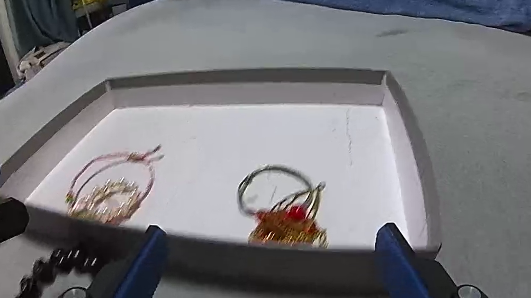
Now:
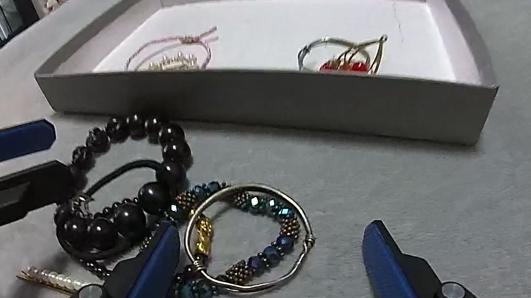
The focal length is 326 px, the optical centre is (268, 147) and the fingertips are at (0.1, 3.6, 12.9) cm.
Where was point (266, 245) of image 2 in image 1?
out of view
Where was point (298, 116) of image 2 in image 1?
[228, 275]
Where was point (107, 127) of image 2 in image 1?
[52, 257]
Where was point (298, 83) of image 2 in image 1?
[229, 252]
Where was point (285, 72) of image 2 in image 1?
[216, 242]
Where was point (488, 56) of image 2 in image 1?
[437, 200]
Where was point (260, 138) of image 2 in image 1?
[194, 289]
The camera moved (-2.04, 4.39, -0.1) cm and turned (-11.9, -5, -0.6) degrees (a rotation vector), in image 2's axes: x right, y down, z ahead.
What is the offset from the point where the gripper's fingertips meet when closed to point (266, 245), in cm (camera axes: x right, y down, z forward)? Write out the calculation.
Same point in image 1: out of view, so can't triangulate
Estimated depth ≈ 12.5 cm
Right of the camera = (x − centre x) × depth ÷ focal length = (266 − 268) × 12.5 ÷ 326 = -0.1 cm
Down from the camera = (y − centre y) × depth ÷ focal length = (245 − 147) × 12.5 ÷ 326 = 3.8 cm
From the fingertips = (right, down, depth) − fingertips = (-0.1, 3.8, 12.5) − (0.1, 3.6, 12.9) = (-0.2, 0.2, -0.4) cm
Would closing now pinch that exact spot? yes
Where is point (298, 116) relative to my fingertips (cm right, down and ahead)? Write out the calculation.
Same point in image 1: (228, 275)
Lens distortion: too large to triangulate
Estimated depth ≈ 15.9 cm
Right of the camera = (x − centre x) × depth ÷ focal length = (298 − 268) × 15.9 ÷ 326 = 1.5 cm
Down from the camera = (y − centre y) × depth ÷ focal length = (116 − 147) × 15.9 ÷ 326 = -1.5 cm
From the fingertips = (right, down, depth) − fingertips = (1.5, -1.5, 15.9) − (0.1, 3.6, 12.9) = (1.4, -5.1, 3.0) cm
Would closing now pinch that exact spot? no
